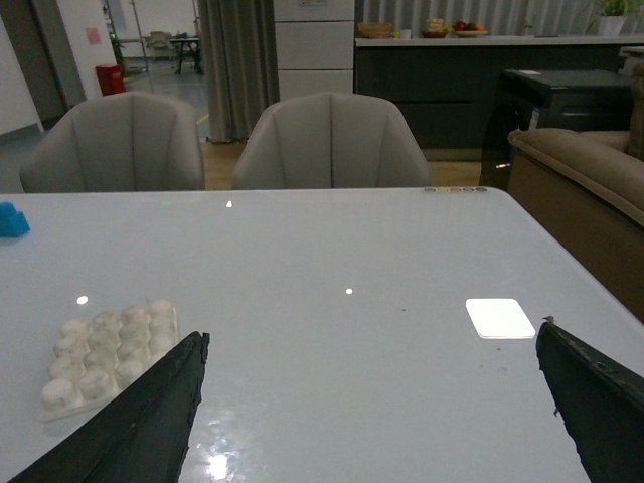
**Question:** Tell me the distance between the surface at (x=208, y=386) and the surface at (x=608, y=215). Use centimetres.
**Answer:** About 122.2 centimetres apart.

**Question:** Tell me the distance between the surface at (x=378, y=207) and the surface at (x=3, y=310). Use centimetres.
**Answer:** About 62.7 centimetres apart.

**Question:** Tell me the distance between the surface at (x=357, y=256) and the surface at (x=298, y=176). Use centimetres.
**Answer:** About 41.8 centimetres apart.

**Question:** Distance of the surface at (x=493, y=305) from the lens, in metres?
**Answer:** Close to 0.528 metres.

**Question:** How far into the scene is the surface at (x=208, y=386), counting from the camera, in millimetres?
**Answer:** That's 414 millimetres.

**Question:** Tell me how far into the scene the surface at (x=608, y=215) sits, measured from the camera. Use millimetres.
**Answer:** That's 1151 millimetres.

